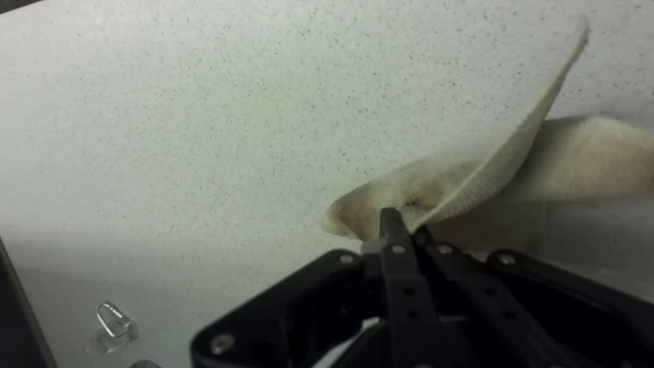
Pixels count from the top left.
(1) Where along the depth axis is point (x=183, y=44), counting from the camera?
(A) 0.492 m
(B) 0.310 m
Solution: (B)
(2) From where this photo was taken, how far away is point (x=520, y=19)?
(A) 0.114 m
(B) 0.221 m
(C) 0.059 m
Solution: (B)
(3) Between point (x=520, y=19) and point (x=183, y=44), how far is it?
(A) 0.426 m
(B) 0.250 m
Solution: (B)
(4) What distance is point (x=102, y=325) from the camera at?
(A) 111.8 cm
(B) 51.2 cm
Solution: (B)
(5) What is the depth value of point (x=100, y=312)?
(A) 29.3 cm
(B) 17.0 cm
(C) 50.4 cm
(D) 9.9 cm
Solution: (C)
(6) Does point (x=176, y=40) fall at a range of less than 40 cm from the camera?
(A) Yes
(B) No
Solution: (A)
